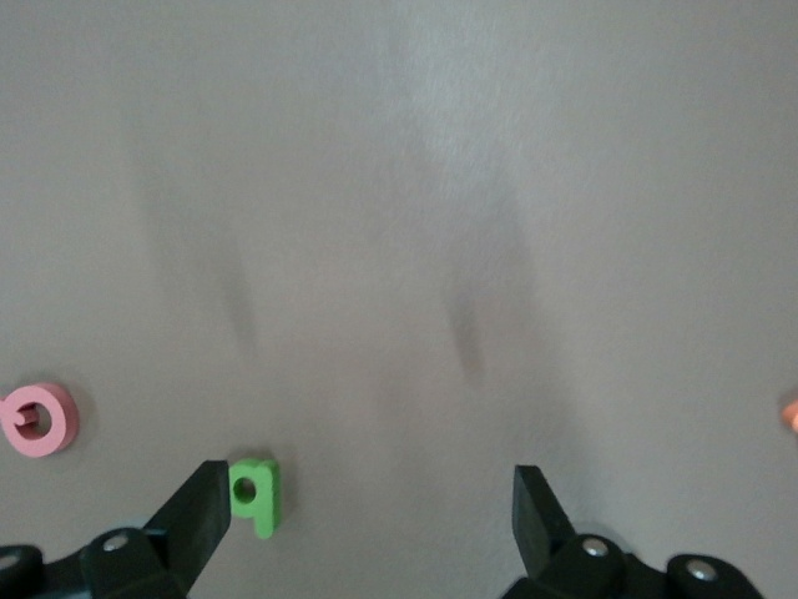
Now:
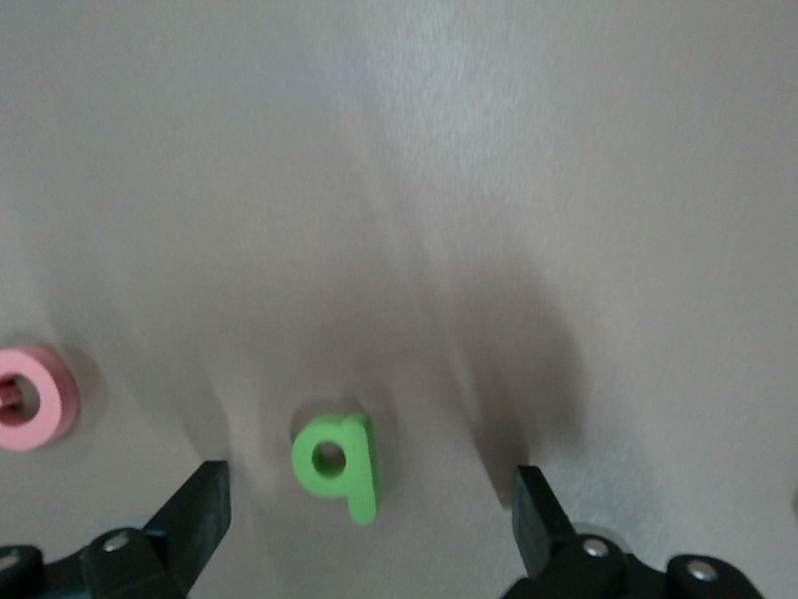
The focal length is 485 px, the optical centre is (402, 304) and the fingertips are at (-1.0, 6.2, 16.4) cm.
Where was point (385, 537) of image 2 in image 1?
[280, 550]
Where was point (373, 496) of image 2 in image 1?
[272, 518]
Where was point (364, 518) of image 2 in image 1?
[265, 534]
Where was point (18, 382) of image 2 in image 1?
[37, 407]
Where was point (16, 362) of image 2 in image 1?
[38, 394]
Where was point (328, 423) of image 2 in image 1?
[247, 465]
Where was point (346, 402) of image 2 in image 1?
[262, 451]
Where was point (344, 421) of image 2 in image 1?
[259, 465]
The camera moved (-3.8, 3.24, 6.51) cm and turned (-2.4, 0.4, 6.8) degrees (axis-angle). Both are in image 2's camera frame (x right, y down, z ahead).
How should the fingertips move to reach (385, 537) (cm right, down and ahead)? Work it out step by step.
Same point in image 1: (280, 550)
Lens distortion: small
Without the rotation = (280, 550) rotated by (2.4, -0.4, -6.8) degrees = (307, 538)
Disparity in x = 307 − 385 = -78 px
Pixels from centre = 307 − 402 = -95 px
Depth = (focal length × move right − pixels from centre × move ahead) ÷ disparity = (485 × (-3.8) − (-95) × 6.51) ÷ (-78) = (-1843 − (-618.45)) ÷ (-78) = -1224.55 ÷ (-78) = 15.7 cm
Right of the camera = (x − centre x) × depth ÷ focal length = (385 − 402) × 15.7 ÷ 485 = -0.6 cm
Down from the camera = (y − centre y) × depth ÷ focal length = (537 − 304) × 15.7 ÷ 485 = 7.5 cm
From the fingertips = (right, down, depth) − fingertips = (-0.6, 7.5, 15.7) − (-1.0, 6.2, 16.4) = (0.4, 1.3, -0.7) cm
Between the fingers? maybe
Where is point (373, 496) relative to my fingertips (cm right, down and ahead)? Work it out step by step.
Same point in image 1: (272, 518)
Lens distortion: small
Without the rotation = (272, 518) rotated by (2.4, -0.4, -6.8) degrees = (295, 508)
Disparity in x = 295 − 373 = -78 px
Pixels from centre = 295 − 402 = -107 px
Depth = (focal length × move right − pixels from centre × move ahead) ÷ disparity = (485 × (-3.8) − (-107) × 6.51) ÷ (-78) = (-1843 − (-696.57)) ÷ (-78) = -1146.43 ÷ (-78) = 14.7 cm
Right of the camera = (x − centre x) × depth ÷ focal length = (373 − 402) × 14.7 ÷ 485 = -0.9 cm
Down from the camera = (y − centre y) × depth ÷ focal length = (496 − 304) × 14.7 ÷ 485 = 5.8 cm
From the fingertips = (right, down, depth) − fingertips = (-0.9, 5.8, 14.7) − (-1.0, 6.2, 16.4) = (0.1, -0.4, -1.7) cm
Between the fingers? yes
